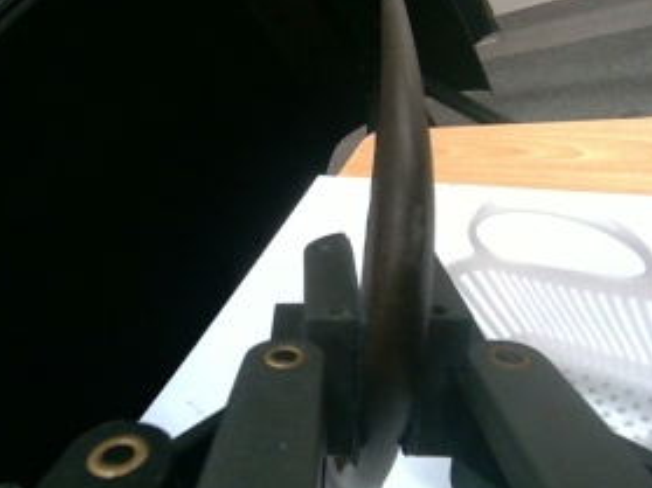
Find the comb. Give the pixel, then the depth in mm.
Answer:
[396, 218], 67 mm

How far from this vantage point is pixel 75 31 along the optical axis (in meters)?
1.016

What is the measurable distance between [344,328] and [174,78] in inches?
48.00

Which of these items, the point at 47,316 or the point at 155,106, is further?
the point at 155,106

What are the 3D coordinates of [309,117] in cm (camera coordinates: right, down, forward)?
(-4.7, -36.2, 146.3)

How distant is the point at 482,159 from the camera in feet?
1.648

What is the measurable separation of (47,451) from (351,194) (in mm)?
954

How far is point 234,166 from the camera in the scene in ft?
4.304

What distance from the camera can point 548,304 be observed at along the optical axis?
278 millimetres

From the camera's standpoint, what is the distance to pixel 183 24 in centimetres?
117.1

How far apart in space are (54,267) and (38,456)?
1.346ft

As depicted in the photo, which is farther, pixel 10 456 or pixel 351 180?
pixel 10 456

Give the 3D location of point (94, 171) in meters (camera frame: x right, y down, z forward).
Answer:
(-0.493, -0.154, 1.074)

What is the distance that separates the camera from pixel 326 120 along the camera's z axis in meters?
1.510

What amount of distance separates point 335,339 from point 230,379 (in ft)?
1.417

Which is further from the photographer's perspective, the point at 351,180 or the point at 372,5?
the point at 372,5

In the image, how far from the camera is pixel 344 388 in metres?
0.076

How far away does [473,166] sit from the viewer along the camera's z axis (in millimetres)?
504
